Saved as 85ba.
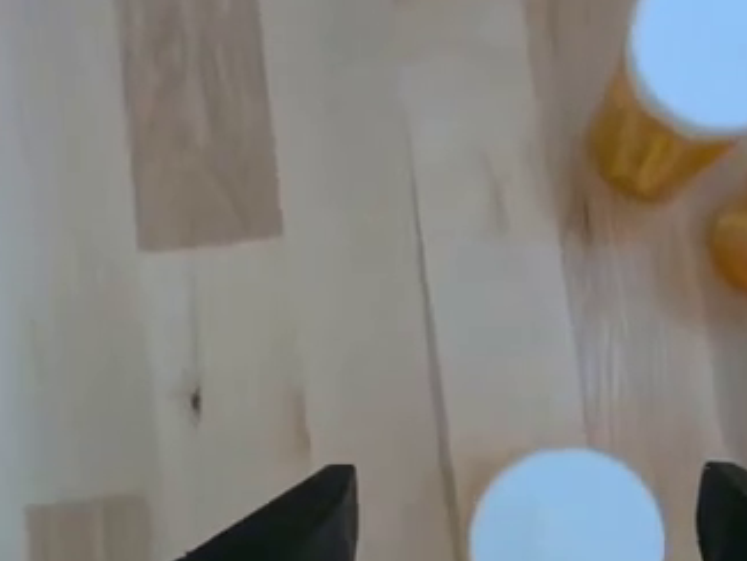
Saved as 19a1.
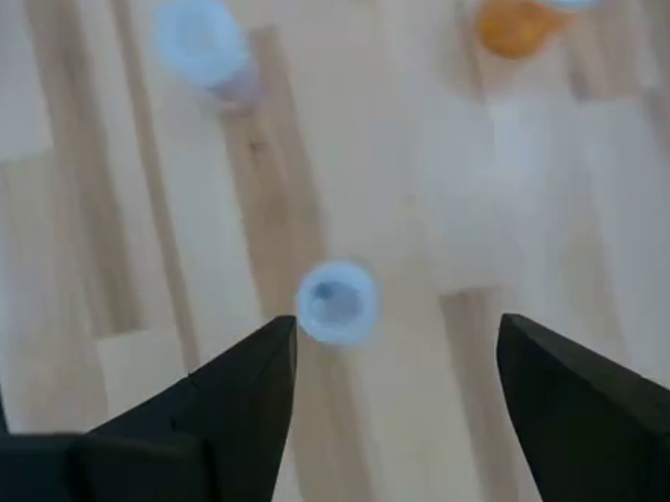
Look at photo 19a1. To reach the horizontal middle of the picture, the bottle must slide left.
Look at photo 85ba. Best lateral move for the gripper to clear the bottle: left.
